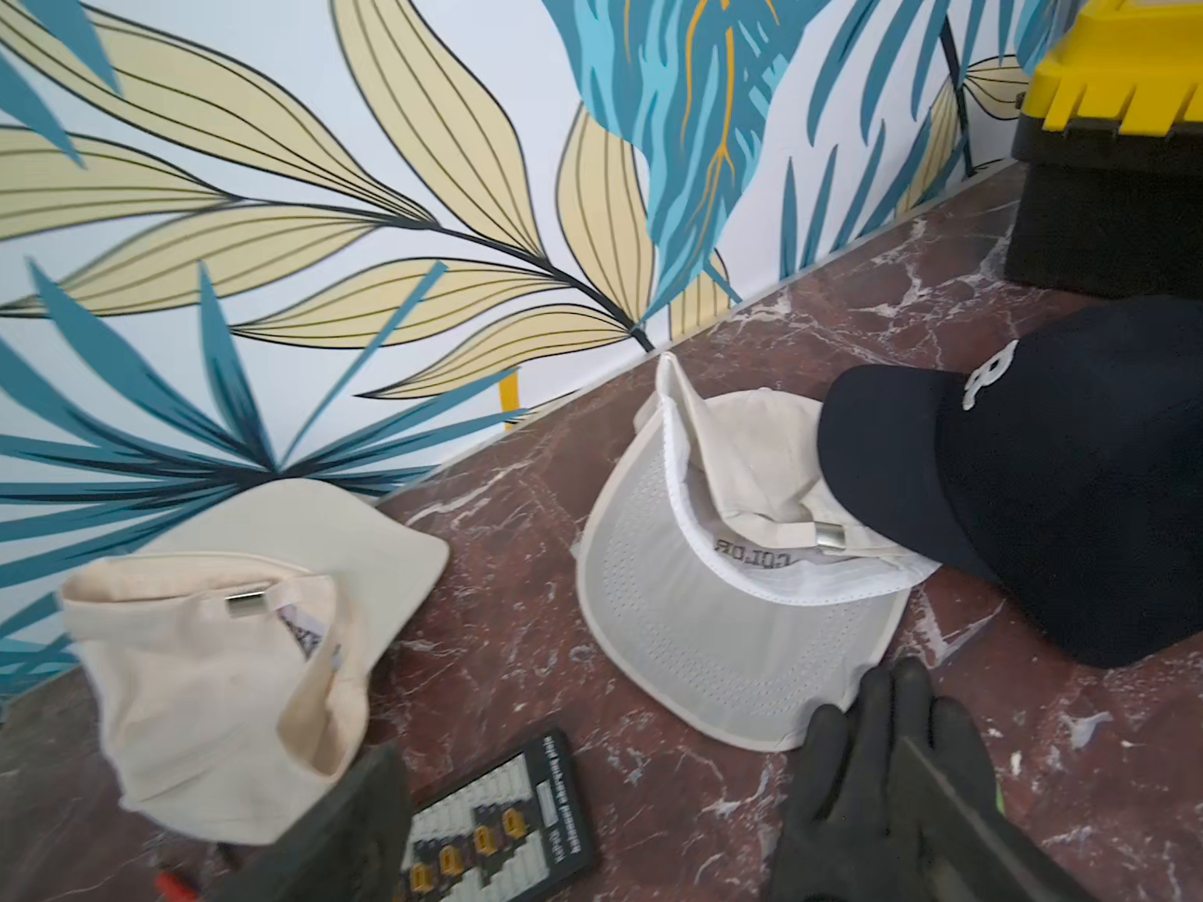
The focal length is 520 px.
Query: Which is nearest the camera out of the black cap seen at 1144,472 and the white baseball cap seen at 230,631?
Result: Pretty sure it's the black cap.
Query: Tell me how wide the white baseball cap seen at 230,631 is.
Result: About 20.0 cm across.
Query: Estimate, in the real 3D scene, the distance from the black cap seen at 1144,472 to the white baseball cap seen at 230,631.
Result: About 53.0 cm apart.
